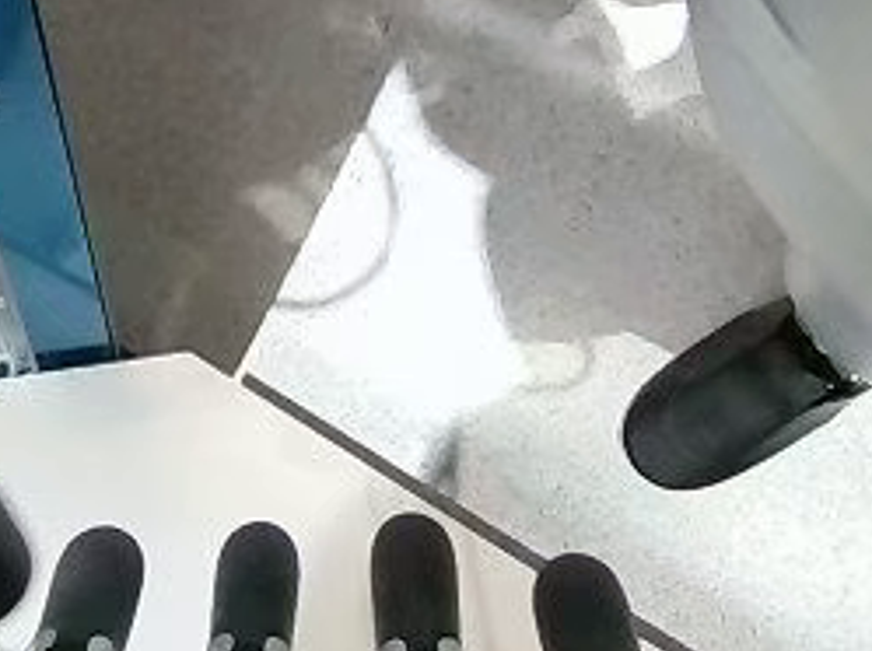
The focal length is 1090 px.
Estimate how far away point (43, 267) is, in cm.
44.2
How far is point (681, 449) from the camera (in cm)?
56.4
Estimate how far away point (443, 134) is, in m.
0.626
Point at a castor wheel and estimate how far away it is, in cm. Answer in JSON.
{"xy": [754, 386], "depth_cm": 53.7}
